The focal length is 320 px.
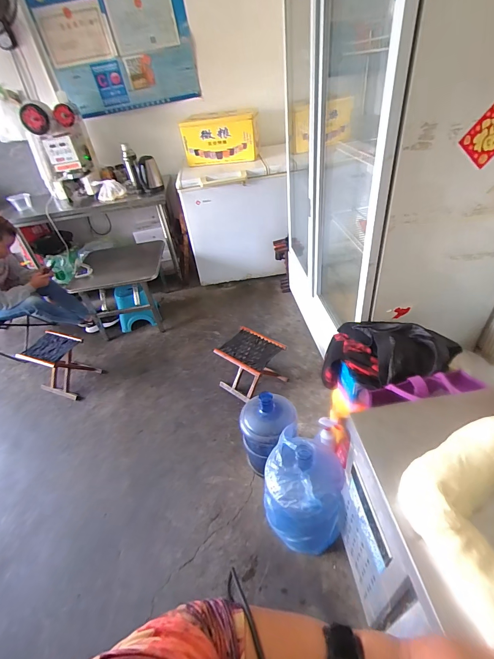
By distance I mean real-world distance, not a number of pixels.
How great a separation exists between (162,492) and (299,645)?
4.085 ft

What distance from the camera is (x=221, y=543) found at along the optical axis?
125.8 cm

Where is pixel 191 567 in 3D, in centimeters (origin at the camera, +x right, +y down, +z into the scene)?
(-21.4, 90.7, 121.1)

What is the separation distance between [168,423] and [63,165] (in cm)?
204.8

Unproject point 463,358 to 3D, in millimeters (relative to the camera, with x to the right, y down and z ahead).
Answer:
(830, 113, 1216)

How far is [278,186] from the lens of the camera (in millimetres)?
2291

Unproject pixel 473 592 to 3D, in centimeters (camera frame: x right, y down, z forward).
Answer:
(32.2, 37.3, 45.0)

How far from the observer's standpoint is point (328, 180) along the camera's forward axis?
4.795ft

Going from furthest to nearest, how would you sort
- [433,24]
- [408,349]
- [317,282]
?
[317,282], [408,349], [433,24]

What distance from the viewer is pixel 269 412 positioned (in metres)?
1.247

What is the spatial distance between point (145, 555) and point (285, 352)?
129.0cm

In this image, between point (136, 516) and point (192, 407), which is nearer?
point (136, 516)

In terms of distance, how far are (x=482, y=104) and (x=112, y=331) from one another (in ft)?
7.703

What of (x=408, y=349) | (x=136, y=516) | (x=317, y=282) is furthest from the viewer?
(x=317, y=282)

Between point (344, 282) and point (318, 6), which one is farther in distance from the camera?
point (344, 282)

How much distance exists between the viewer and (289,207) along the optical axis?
2.108 meters

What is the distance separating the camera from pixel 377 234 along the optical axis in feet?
3.281

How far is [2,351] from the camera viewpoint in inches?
86.85

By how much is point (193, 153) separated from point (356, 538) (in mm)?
2501

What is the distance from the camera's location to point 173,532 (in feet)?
4.301

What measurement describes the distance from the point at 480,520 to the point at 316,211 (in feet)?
4.355

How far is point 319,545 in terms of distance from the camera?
1162mm

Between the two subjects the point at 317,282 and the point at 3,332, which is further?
the point at 3,332
